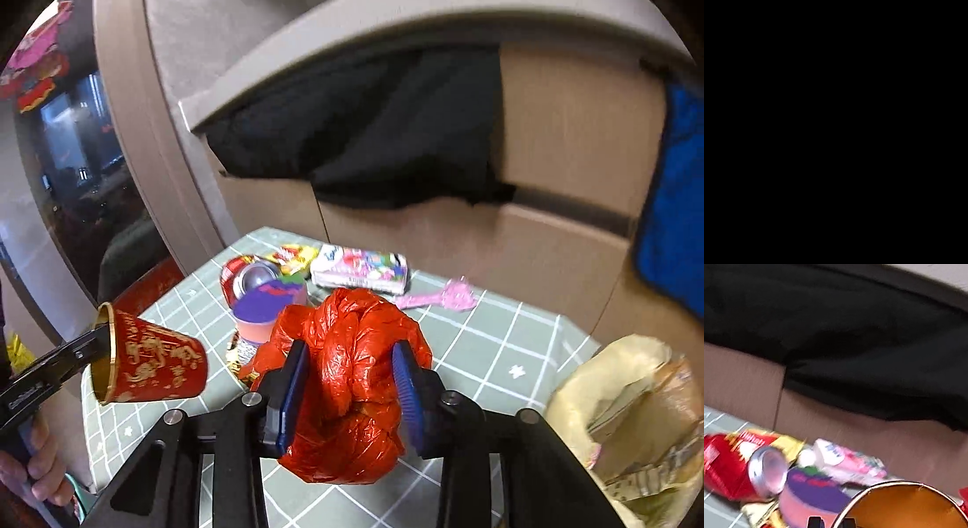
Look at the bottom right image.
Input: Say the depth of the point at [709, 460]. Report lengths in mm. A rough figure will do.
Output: 292 millimetres
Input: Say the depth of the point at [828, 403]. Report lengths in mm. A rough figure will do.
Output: 438 millimetres
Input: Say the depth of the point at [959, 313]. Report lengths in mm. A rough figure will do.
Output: 360 millimetres
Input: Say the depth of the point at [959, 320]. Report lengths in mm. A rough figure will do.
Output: 360 millimetres
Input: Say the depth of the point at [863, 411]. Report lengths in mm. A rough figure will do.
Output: 423 millimetres
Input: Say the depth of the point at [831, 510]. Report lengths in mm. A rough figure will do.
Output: 242 millimetres
